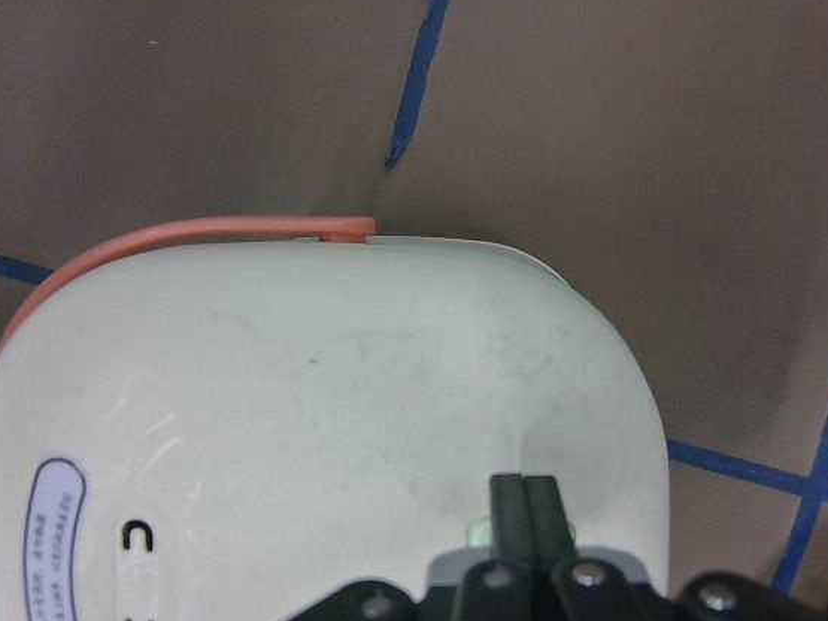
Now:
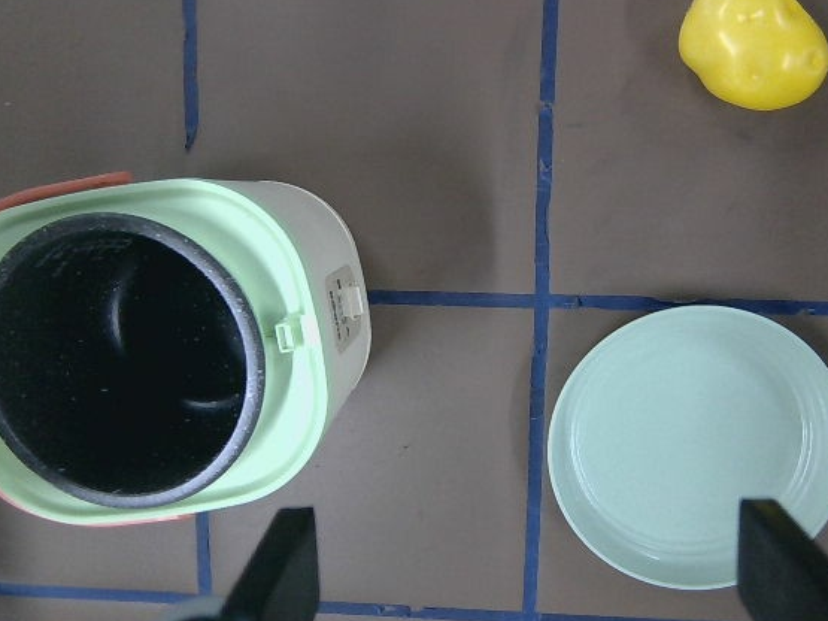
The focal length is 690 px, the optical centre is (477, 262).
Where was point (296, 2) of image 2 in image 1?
[593, 7]
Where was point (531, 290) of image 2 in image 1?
[806, 471]
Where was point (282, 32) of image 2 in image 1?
[563, 43]
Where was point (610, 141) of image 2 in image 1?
out of view
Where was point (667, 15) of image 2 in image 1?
out of view
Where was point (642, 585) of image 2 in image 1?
out of view
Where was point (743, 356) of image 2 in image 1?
out of view
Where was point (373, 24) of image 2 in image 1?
[692, 64]
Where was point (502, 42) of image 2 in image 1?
out of view
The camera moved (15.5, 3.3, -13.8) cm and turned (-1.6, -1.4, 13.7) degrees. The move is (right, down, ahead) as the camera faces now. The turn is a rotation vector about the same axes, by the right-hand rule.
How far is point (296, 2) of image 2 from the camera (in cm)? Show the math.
Match in image 1: (593, 7)
Lens distortion: small
With the camera's turn undone = (593, 7) rotated by (1.6, 1.4, -13.7) degrees = (545, -39)
Parallax in x = 545 − 296 = 249 px
Pixels from centre = 545 − 477 = 68 px
Depth = (focal length × move right − pixels from centre × move ahead) / parallax = (690 × 15.5 − 68 × (-13.8)) / 249 = (10695 − (-938.4)) / 249 = 11633.4 / 249 = 46.7 cm
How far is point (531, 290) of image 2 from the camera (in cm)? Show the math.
Match in image 1: (806, 471)
Lens distortion: small
With the camera's turn undone = (806, 471) rotated by (1.6, 1.4, -13.7) degrees = (863, 367)
Parallax in x = 863 − 531 = 332 px
Pixels from centre = 863 − 477 = 386 px
Depth = (focal length × move right − pixels from centre × move ahead) / parallax = (690 × 15.5 − 386 × (-13.8)) / 332 = (10695 − (-5326.8)) / 332 = 16021.8 / 332 = 48.3 cm
